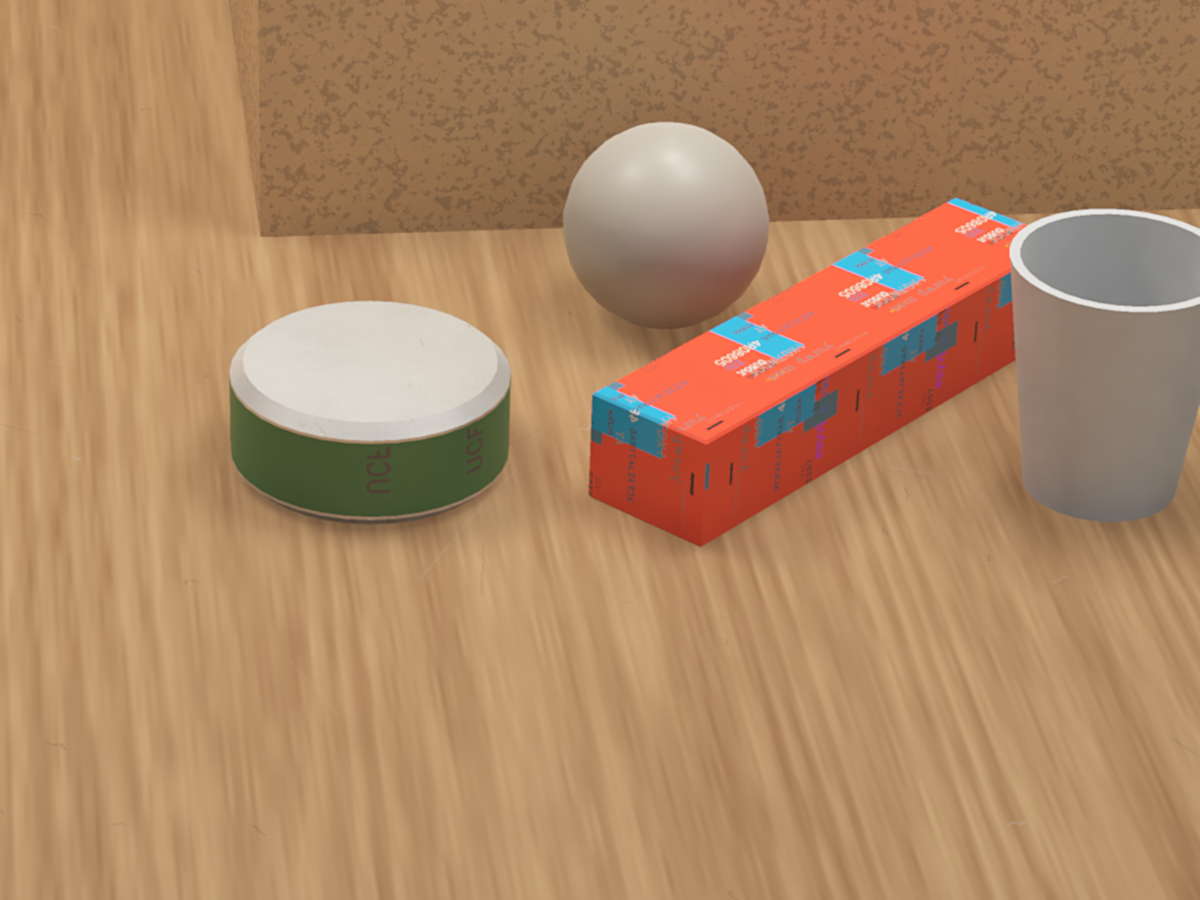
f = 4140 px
The can located at (369, 412) has a depth from the camera of 1.22 m.
From the camera's viewpoint, the farther of the spot at pixel (249, 130) and the cup located at (1105, 359) is the spot at pixel (249, 130).
Between the spot at pixel (481, 100) and the spot at pixel (310, 687), the greater distance from the camera belongs to the spot at pixel (481, 100).
The real-world distance between the can located at (369, 412) and the ball located at (666, 225) is approximately 0.14 m.
